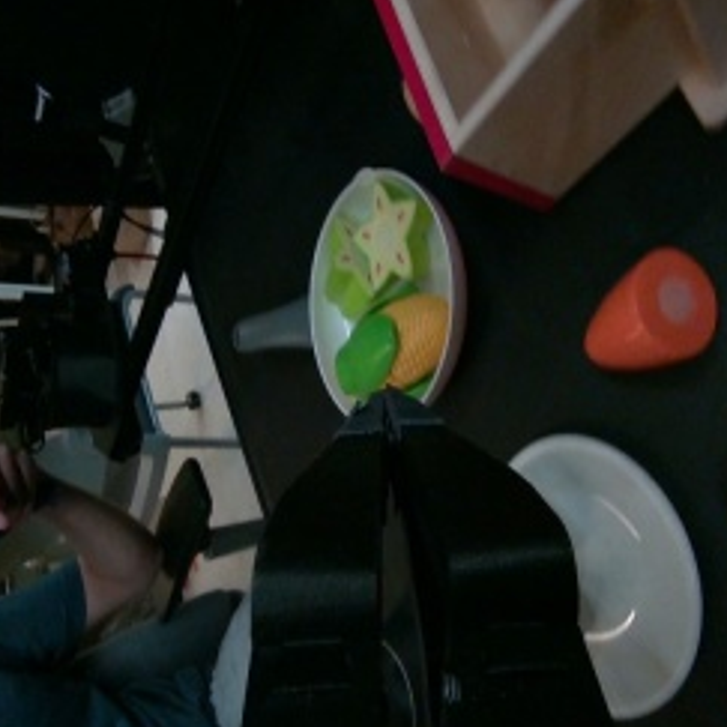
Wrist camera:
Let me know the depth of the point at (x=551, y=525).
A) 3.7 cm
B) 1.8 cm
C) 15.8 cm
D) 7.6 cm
D
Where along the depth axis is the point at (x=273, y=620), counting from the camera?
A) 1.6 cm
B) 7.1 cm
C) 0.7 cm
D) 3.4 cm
B
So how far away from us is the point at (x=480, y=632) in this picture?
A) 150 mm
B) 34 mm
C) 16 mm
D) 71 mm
D
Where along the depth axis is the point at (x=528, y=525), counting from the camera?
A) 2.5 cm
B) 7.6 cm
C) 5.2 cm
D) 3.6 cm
B
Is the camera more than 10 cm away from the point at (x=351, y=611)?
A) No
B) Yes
A
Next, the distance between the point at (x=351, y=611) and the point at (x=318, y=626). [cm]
0.5 cm
